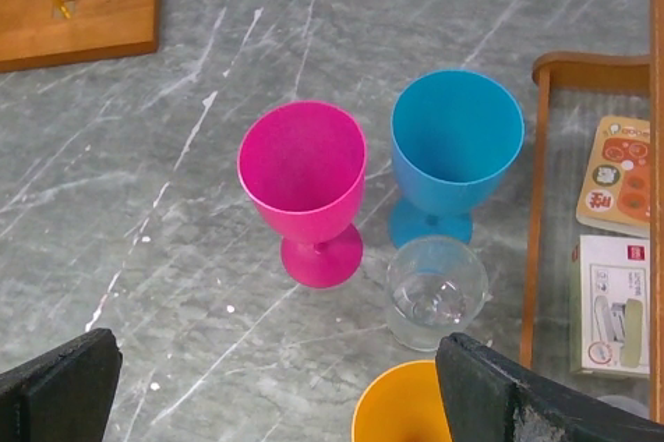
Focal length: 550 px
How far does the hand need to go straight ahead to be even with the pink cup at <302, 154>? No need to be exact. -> The fingertips would draw level with the pink cup at <302, 154> after a forward move of 238 mm.
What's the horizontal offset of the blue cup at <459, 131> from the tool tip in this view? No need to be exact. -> The side-to-side move that centers the gripper on the blue cup at <459, 131> is 121 mm to the right.
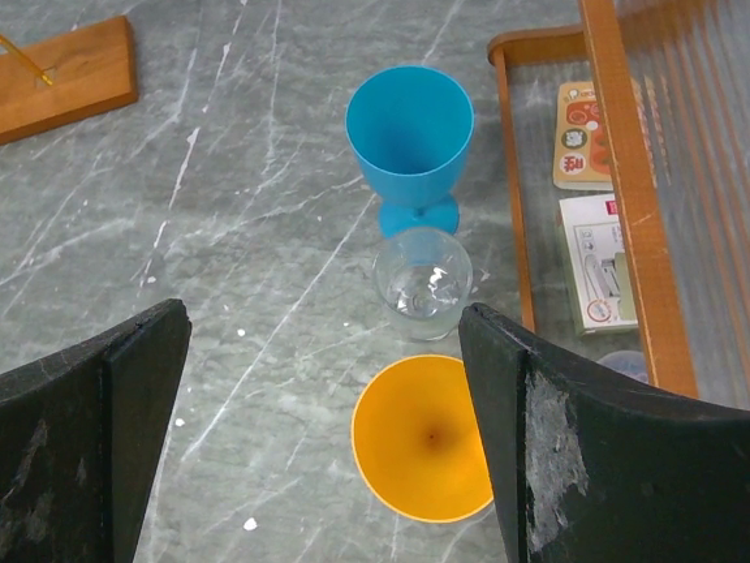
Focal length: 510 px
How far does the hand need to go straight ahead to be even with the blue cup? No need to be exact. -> The fingertips would draw level with the blue cup after a forward move of 237 mm.
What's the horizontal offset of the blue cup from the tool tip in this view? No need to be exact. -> The side-to-side move that centers the gripper on the blue cup is 52 mm to the right.
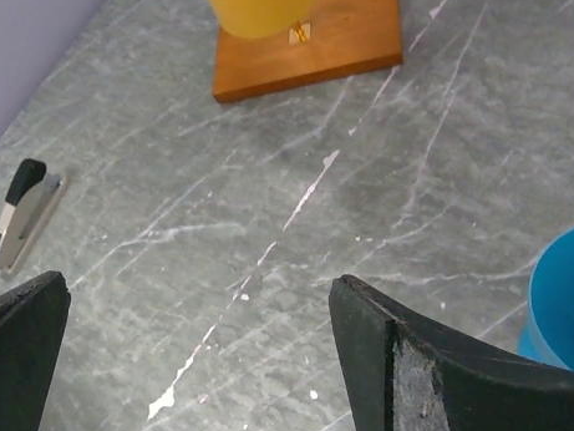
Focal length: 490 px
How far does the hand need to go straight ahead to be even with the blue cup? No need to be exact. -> The fingertips would draw level with the blue cup after a forward move of 60 mm.
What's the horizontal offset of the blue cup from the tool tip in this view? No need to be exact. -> The side-to-side move that centers the gripper on the blue cup is 226 mm to the right.
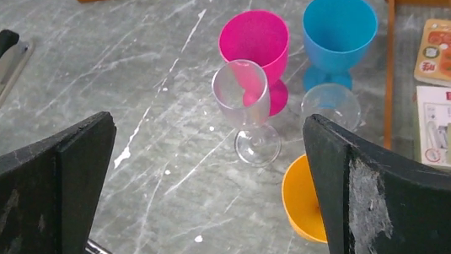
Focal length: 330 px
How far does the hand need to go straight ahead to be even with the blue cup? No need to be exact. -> The fingertips would draw level with the blue cup after a forward move of 247 mm.
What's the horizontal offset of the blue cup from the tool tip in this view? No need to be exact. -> The side-to-side move that centers the gripper on the blue cup is 154 mm to the right.
